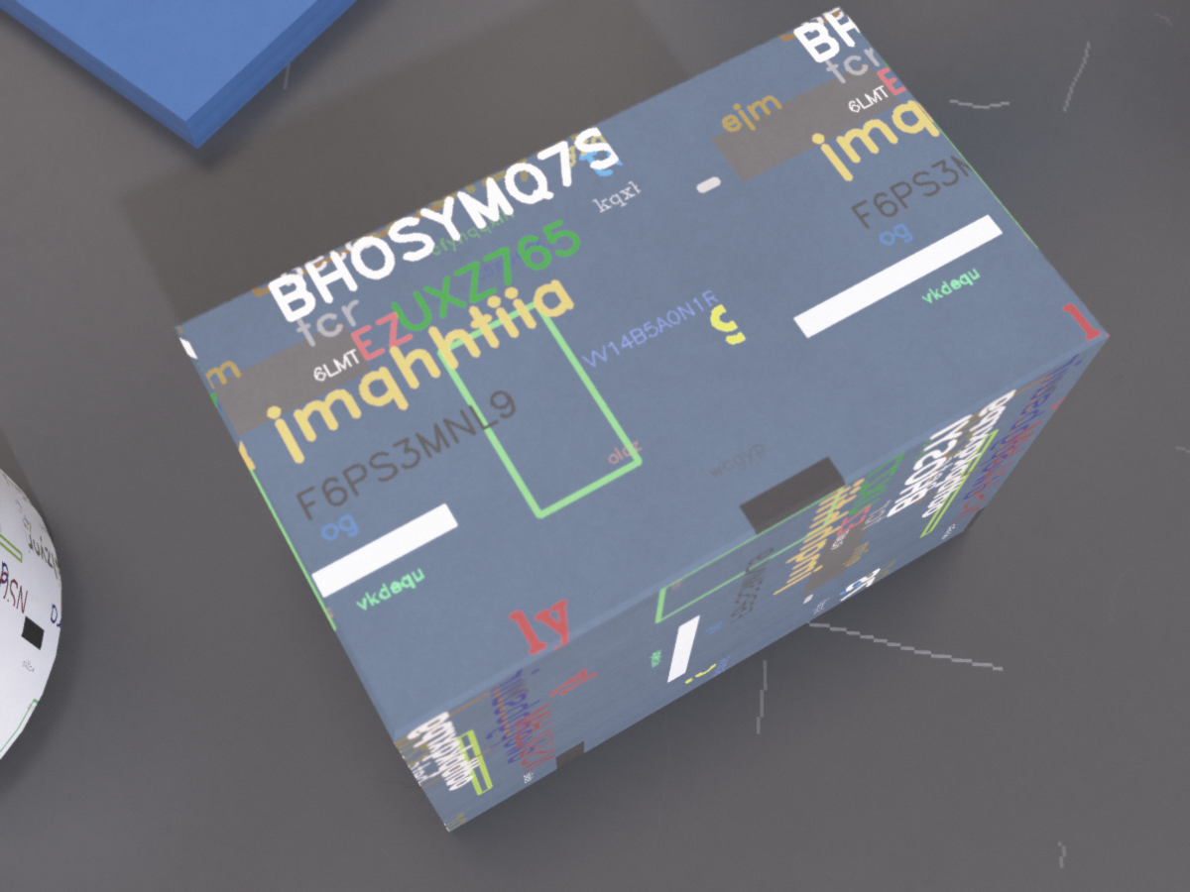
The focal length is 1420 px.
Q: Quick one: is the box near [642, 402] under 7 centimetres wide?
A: No
